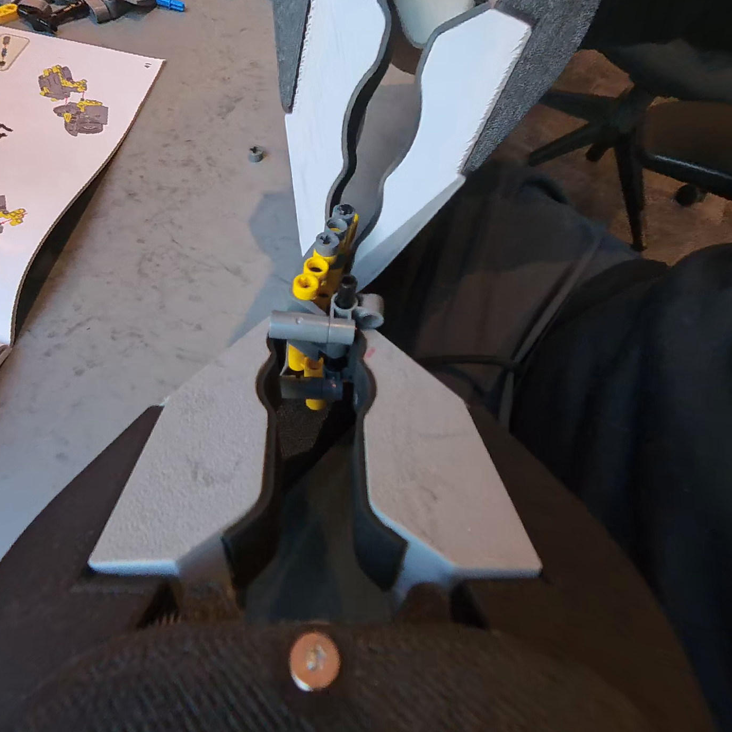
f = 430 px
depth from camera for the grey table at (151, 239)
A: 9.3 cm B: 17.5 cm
B
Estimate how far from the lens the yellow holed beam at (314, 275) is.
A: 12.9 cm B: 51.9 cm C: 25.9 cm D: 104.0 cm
A
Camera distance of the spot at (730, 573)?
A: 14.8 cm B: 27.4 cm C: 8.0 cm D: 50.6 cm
A
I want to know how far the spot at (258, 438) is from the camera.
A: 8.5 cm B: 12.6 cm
A
